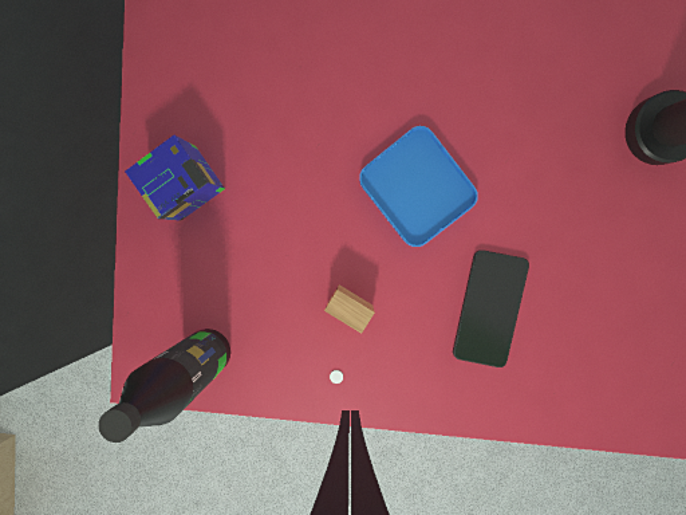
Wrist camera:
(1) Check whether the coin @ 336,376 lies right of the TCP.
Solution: no
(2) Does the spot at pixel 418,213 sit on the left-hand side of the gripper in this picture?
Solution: no
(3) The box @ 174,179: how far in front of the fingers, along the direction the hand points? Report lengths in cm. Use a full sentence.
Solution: Along where the gripper points, the separation between its tips and the box @ 174,179 is 27.2 cm.
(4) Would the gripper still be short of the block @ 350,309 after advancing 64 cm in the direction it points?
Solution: no
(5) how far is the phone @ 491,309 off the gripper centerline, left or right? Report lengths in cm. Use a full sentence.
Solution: Seen from the wrist camera, the phone @ 491,309 is offset from the fingertips by 19.0 cm to the right.
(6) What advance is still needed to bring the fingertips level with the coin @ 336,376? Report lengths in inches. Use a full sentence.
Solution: The remaining forward travel before the fingers are even with the coin @ 336,376 is 13.6 in.
